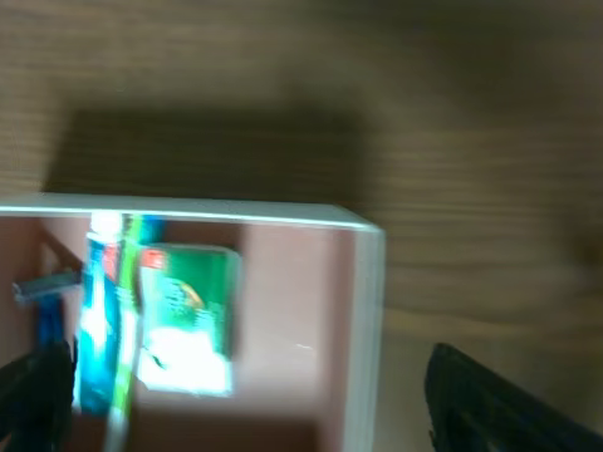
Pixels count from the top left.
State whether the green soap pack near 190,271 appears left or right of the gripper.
left
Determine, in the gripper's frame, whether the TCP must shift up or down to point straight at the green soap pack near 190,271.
down
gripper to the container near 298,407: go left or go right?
right
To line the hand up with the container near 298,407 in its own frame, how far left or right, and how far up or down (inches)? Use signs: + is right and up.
1, -6
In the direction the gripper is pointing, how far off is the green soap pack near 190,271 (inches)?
5
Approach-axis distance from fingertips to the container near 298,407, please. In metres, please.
0.12
